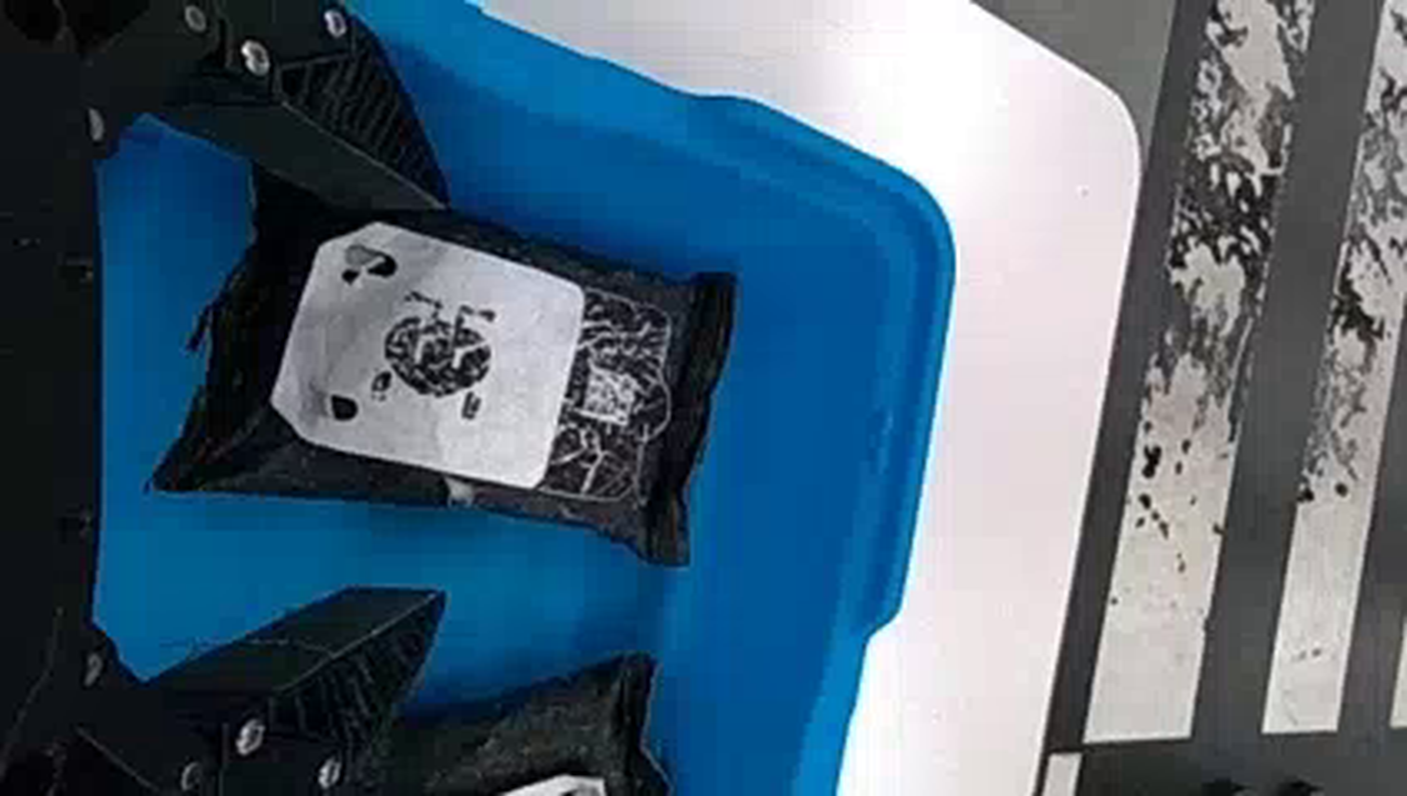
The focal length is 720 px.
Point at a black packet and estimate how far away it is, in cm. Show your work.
Pixel: (622, 442)
Edge pixels: (202, 330), (704, 424)
Apparent size = √((704 − 202)² + (424 − 330)²) = 511 px
Actual size ≈ 13.2 cm
Depth = focal length × actual size ÷ apparent size = 720 × 13.2 ÷ 511 = 18.6 cm
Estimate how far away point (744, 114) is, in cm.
16.8
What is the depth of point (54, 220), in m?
0.088
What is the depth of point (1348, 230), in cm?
192.9
